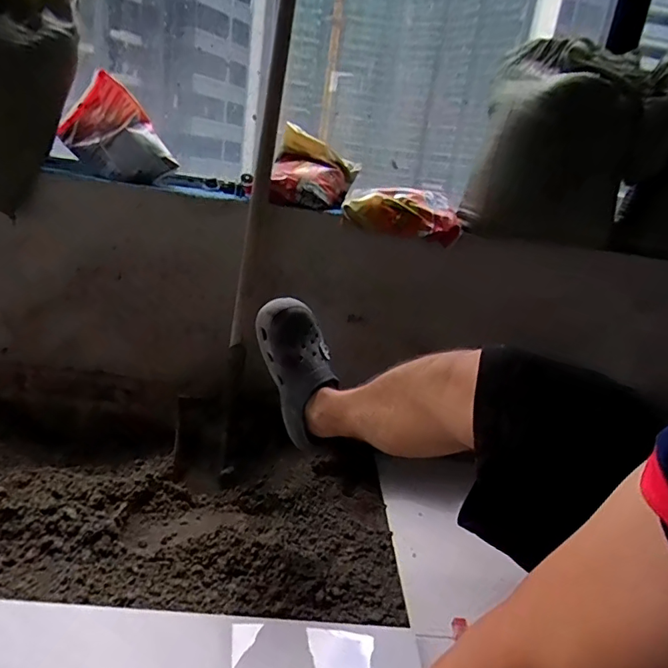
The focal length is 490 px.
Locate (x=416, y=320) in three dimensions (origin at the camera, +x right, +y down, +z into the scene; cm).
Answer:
(18.9, -3.1, 113.5)

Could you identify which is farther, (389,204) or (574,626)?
(389,204)

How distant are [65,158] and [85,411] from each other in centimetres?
59.0

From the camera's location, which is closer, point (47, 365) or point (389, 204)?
point (389, 204)

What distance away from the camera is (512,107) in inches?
39.09

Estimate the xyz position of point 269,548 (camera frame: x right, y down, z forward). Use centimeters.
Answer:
(-11.0, 36.7, 84.7)

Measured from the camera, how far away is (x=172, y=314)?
113.5cm

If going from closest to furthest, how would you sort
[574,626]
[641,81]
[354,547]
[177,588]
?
[574,626] → [177,588] → [354,547] → [641,81]

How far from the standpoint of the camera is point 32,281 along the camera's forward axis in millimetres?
1087

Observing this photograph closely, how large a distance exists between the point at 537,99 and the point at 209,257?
75.1 centimetres

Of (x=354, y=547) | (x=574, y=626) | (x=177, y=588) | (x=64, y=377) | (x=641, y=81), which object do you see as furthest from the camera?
(x=64, y=377)

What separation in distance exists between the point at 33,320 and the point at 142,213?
375 millimetres

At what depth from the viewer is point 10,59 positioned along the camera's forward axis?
0.885 metres

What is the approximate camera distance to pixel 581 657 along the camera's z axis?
277 millimetres

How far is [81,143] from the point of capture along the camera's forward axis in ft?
3.575

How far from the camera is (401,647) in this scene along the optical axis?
0.732 m

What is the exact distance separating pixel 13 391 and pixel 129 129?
26.53 inches

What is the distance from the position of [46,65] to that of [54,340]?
57.9 centimetres

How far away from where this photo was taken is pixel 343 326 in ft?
3.773

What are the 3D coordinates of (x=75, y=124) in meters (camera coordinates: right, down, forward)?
(-0.568, -0.460, 1.085)

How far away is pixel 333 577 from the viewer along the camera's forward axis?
2.732 ft

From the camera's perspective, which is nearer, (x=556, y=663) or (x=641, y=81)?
(x=556, y=663)

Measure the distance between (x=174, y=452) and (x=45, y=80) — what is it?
0.763 metres
